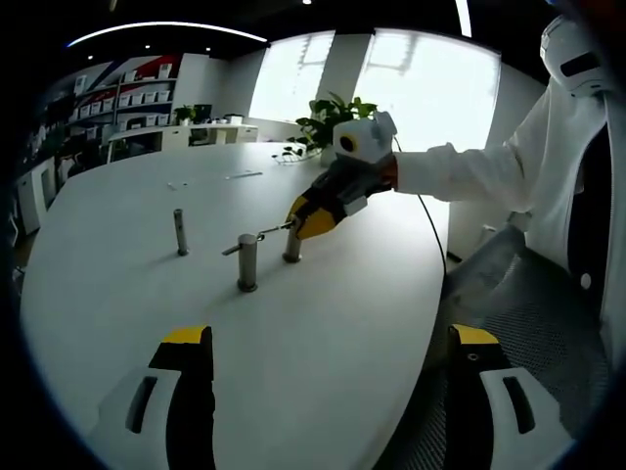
<question>How far does the camera sit from the surface at (x=439, y=212) in centimeters? Reply in plain English.</question>
<answer>About 75.4 cm from the camera.</answer>
<question>In this picture, how far from the camera is the surface at (x=270, y=211) in centimeters? Reply in plain English.</question>
<answer>The surface at (x=270, y=211) sits about 40.3 cm away.</answer>
<question>Let me know the depth of the surface at (x=195, y=111). (in centimeters) Reply in plain English.</question>
<answer>The depth is 225.8 cm.</answer>
<question>Kindly provide the distance between the surface at (x=276, y=270) and the surface at (x=439, y=212). (in centimeters) Reply in plain English.</question>
<answer>It's about 73.7 cm.</answer>
<question>Compute the depth of the surface at (x=276, y=270) in camera coordinates. (in centimeters) Reply in plain English.</question>
<answer>Roughly 26.2 cm from the viewpoint.</answer>
